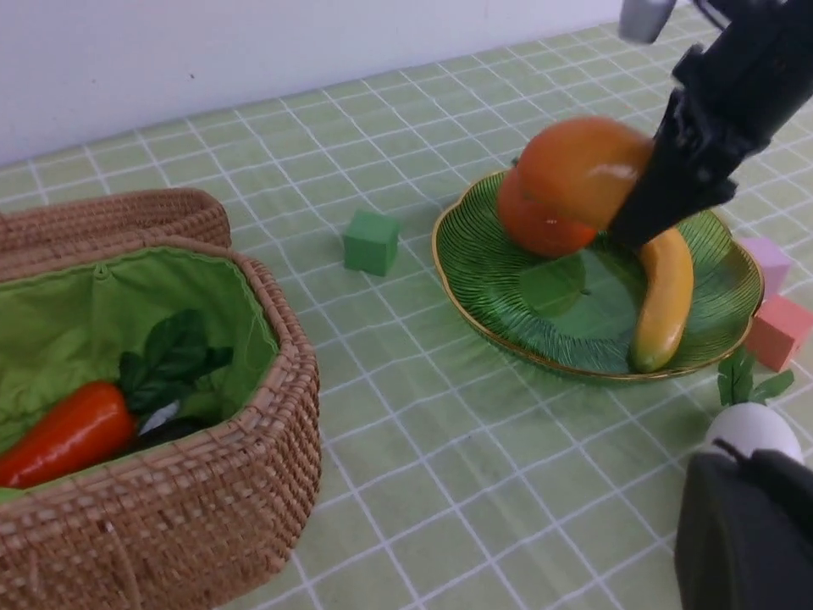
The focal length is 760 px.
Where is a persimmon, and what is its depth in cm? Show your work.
Location: (542, 231)
Endpoints: (498, 192), (575, 252)
Span in the image = √((575 - 498)² + (252 - 192)²) = 98 px
True span ≈ 7.5 cm
Distance from the camera = focal length × true span / span in the image = 760 × 7.5 / 98 = 58.2 cm
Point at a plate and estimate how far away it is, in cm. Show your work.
Location: (554, 307)
Endpoints: (433, 252), (754, 314)
Span in the image = √((754 - 433)² + (314 - 252)²) = 327 px
True span ≈ 24.0 cm
Distance from the camera = focal length × true span / span in the image = 760 × 24.0 / 327 = 55.8 cm
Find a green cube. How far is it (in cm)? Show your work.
Location: (373, 230)
Endpoints: (364, 271), (377, 214)
Span in the image = √((377 - 364)² + (271 - 214)²) = 58 px
True span ≈ 4.9 cm
Distance from the camera = focal length × true span / span in the image = 760 × 4.9 / 58 = 64.2 cm
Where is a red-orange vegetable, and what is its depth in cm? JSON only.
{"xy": [83, 433], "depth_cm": 42.5}
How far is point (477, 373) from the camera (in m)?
0.556
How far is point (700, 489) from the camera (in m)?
0.107
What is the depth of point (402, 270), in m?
0.635
